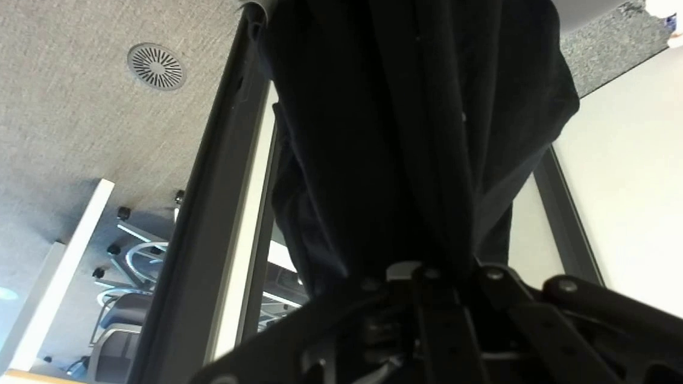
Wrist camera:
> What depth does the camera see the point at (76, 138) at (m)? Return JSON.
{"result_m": 2.13}
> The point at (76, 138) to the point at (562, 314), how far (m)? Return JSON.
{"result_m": 2.43}
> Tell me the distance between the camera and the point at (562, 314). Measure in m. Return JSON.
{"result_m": 0.10}
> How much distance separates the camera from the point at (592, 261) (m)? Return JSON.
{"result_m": 1.51}
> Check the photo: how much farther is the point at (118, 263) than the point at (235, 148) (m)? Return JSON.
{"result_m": 2.36}
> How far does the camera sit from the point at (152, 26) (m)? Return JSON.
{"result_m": 1.67}
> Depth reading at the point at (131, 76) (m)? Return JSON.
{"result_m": 1.85}
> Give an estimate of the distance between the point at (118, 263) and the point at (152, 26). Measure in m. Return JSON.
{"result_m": 1.85}
